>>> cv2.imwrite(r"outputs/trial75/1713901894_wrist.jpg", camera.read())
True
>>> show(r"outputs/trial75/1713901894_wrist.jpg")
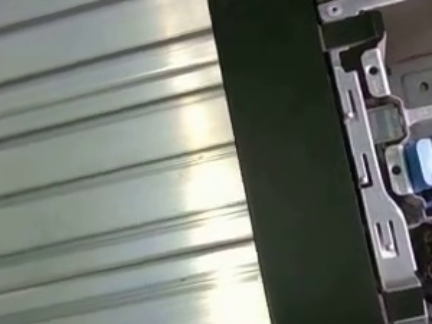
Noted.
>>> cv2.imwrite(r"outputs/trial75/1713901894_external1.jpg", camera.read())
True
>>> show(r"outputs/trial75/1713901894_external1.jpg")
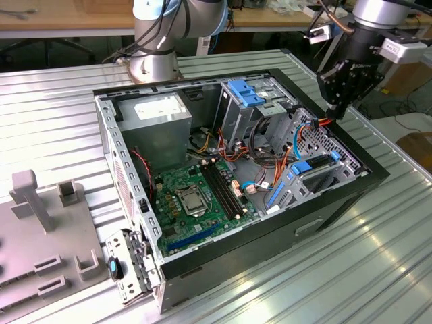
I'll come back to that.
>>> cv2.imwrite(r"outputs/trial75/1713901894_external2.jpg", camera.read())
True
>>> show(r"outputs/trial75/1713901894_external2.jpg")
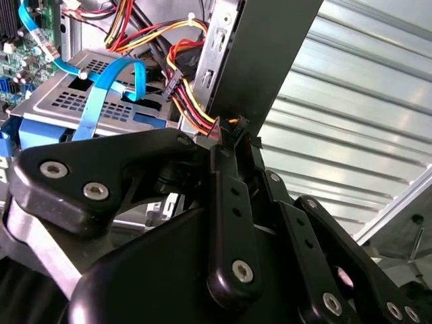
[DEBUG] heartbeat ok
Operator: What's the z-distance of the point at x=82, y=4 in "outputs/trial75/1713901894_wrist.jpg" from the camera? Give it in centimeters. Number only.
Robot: 41.4
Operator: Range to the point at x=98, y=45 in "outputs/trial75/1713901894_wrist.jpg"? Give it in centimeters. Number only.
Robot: 40.7
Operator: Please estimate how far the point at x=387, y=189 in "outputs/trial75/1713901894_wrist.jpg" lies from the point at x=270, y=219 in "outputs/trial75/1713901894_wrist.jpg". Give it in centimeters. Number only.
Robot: 4.3
